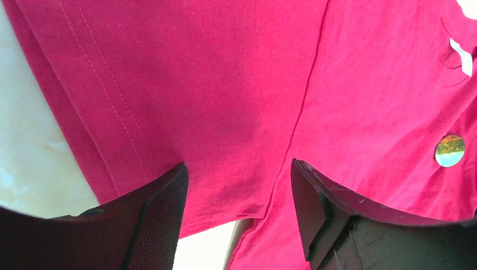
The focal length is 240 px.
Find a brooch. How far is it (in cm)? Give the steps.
Pixel: (450, 150)
Endpoints: (437, 163), (462, 138)
Size in the image = √((462 − 437)² + (163 − 138)²) = 35 px
True size ≈ 4.7 cm
Distance = focal length × true size ÷ size in the image = 240 × 4.7 ÷ 35 = 32.2 cm
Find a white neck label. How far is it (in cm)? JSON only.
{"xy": [462, 56], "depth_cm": 26.0}
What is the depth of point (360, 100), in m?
0.209
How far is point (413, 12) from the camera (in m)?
0.208
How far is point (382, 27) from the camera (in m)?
0.197
